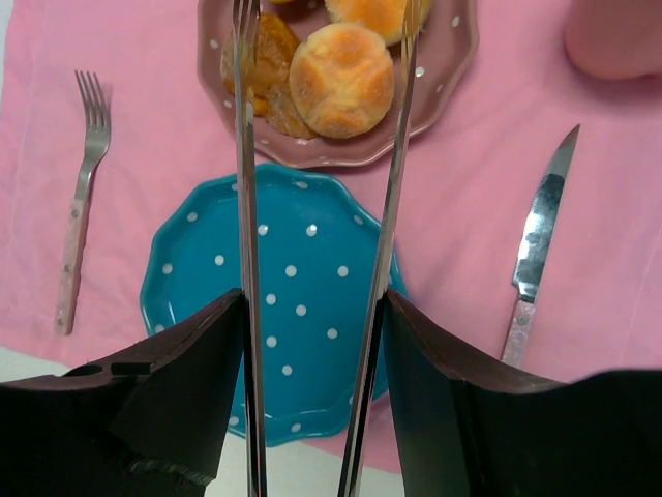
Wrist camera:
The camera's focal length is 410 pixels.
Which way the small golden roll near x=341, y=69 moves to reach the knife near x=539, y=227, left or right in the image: right.
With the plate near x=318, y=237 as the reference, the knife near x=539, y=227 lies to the right in the picture.
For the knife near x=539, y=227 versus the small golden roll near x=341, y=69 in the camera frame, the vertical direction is down.
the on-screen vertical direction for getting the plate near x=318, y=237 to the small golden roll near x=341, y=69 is up
